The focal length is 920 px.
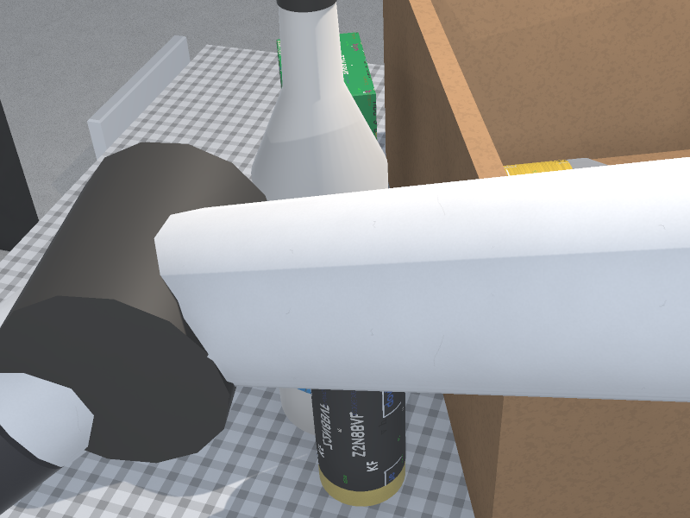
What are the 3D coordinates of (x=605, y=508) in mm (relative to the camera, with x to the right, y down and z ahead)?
(141, 135, 502)

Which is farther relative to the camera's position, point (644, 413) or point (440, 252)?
point (644, 413)

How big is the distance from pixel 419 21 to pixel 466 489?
0.29 m

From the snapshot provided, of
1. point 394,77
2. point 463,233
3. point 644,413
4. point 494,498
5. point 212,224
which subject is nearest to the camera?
point 463,233

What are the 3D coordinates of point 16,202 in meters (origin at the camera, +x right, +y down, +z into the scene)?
(-0.744, -0.128, 2.097)

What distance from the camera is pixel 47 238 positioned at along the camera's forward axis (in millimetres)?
781

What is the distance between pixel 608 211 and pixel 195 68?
806mm

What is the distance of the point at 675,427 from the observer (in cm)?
46.4

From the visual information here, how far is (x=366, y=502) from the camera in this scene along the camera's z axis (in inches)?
21.98

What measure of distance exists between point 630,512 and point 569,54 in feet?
1.31

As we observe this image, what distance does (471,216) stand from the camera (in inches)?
11.16

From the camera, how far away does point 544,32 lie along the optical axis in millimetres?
747

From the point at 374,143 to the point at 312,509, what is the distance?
0.23m

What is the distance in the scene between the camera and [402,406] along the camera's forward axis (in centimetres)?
52.7

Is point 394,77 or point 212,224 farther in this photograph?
point 394,77

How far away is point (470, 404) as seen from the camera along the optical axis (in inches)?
20.70

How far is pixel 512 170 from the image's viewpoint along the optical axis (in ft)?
2.38

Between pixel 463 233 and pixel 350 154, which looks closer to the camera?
pixel 463 233

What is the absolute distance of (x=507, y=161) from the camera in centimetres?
82.3

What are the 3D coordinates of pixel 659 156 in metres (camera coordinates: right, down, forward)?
(0.282, -0.092, 0.830)

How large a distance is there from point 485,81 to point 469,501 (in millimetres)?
363

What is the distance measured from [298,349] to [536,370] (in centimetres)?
8.4

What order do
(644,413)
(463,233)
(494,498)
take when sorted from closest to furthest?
1. (463,233)
2. (644,413)
3. (494,498)
